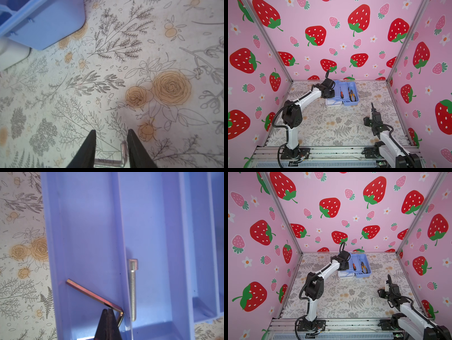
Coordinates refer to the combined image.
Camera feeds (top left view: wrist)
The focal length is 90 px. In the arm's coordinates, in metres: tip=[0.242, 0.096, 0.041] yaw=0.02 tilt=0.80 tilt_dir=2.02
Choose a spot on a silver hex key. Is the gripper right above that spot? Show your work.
Silver hex key: at (122, 152)
Going straight down, the gripper lands at: (120, 128)
Error right in the picture ≈ 0.000 m
Error up in the picture ≈ -0.027 m
Picture right, in the arm's axes = (cos(yaw), sin(yaw)) = (cos(0.02), sin(0.02)) = (1.000, 0.020)
Picture up, in the arm's axes = (-sin(yaw), cos(yaw)) = (-0.020, 1.000)
Move = error right × picture right + error up × picture up = 0.000 × (1.000, 0.020) + (-0.027) × (-0.020, 1.000) = (0.001, -0.027) m
New position = tip + move = (0.242, 0.096) + (0.001, -0.027) = (0.243, 0.069) m
Distance to move = √(0.001² + (-0.027)²) = 0.027 m
Lined up (within 0.02 m)? 0.027 ≥ 0.02, so no
